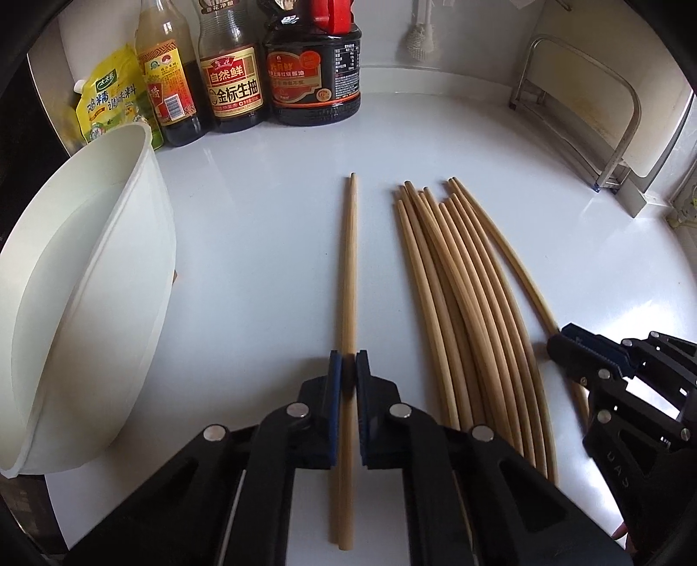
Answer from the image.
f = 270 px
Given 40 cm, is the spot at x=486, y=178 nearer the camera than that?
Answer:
yes
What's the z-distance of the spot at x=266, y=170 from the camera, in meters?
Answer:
0.20 m
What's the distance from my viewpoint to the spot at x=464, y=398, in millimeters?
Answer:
115 mm
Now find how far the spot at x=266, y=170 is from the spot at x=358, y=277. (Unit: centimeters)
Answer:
13 cm
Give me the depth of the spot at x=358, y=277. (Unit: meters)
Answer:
0.15 m
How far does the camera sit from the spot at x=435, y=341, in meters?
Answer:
0.13 m
